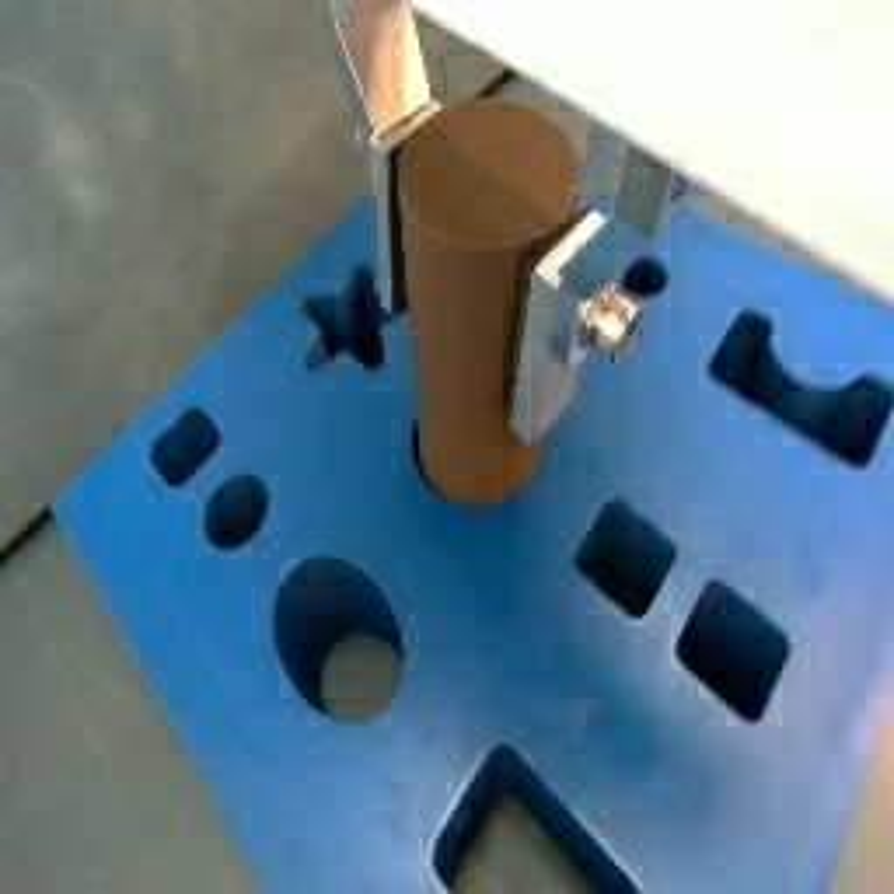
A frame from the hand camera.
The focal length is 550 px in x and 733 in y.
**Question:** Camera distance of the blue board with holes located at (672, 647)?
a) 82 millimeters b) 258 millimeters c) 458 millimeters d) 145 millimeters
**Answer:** d) 145 millimeters

